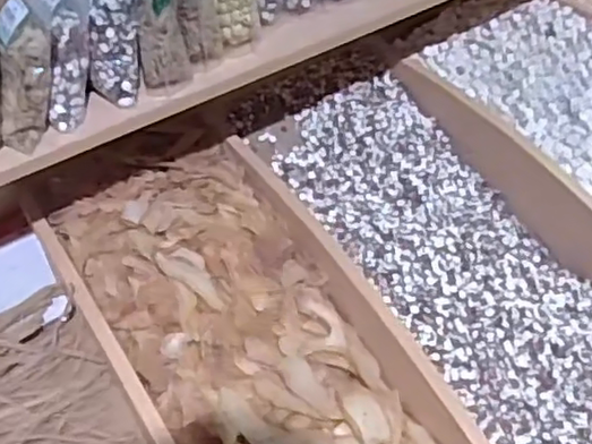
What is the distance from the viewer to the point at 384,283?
0.794 m

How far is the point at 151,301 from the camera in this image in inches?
28.78

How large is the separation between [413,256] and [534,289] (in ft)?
0.439

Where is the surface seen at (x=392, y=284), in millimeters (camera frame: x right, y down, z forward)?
(105, 69, 788)

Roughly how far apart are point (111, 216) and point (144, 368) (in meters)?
0.171

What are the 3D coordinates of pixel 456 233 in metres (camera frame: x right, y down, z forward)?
(0.184, 0.014, 0.830)

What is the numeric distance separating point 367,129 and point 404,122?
5.6cm

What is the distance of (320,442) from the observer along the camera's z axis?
0.674 metres

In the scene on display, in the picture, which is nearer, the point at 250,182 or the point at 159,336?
the point at 159,336

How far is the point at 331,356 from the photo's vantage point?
72.7 cm

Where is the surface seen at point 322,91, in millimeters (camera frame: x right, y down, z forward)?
(33, -169, 928)

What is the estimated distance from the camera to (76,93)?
0.618m

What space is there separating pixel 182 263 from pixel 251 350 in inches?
4.69

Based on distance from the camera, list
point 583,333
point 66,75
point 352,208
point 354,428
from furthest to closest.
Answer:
point 352,208, point 583,333, point 354,428, point 66,75

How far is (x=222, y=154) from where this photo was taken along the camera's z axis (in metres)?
0.837

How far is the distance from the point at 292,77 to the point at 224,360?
40.7cm

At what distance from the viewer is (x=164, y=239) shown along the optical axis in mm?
761

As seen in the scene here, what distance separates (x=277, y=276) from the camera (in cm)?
75.1

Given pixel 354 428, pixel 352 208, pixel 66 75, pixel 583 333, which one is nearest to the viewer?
pixel 66 75

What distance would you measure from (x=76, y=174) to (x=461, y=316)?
45.9 centimetres

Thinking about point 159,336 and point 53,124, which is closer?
point 53,124

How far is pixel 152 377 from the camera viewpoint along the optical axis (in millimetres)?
695

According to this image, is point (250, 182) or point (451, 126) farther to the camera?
point (451, 126)
